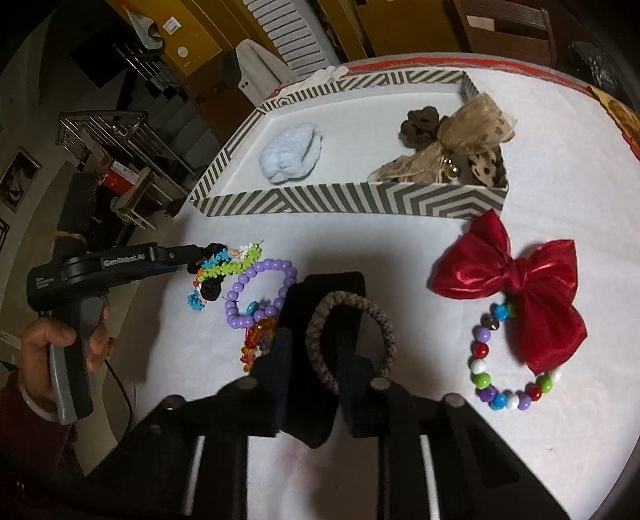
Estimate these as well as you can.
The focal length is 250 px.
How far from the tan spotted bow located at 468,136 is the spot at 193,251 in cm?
The distance from the spot at 193,251 to the tan spotted bow located at 468,136 is 25.9cm.

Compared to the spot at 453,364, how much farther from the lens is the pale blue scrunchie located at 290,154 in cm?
Seen from the camera, the pale blue scrunchie located at 290,154 lies further off than the spot at 453,364 by about 9.8cm.

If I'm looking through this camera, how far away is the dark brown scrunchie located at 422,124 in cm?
Measured from the camera, the dark brown scrunchie located at 422,124 is 16.8cm away.

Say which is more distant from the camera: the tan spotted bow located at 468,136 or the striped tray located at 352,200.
In terms of distance to the camera, between the tan spotted bow located at 468,136 and the striped tray located at 352,200 the larger belongs to the striped tray.

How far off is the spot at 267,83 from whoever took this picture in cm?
The spot at 267,83 appears at a camera distance of 74.4cm.

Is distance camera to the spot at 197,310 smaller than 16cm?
No

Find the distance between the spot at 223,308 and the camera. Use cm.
Measured from the camera, the spot at 223,308 is 21.8cm away.

